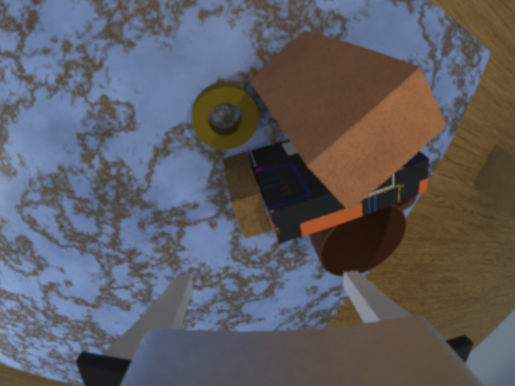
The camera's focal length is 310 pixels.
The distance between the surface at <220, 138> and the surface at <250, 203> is 7.1 cm.
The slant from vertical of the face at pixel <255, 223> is 90 deg.
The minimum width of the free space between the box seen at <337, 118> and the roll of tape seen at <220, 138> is 0.8 cm.
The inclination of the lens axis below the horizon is 54 deg.
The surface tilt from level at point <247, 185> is 90 deg.
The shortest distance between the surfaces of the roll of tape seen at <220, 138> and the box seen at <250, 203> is 1.6 cm.
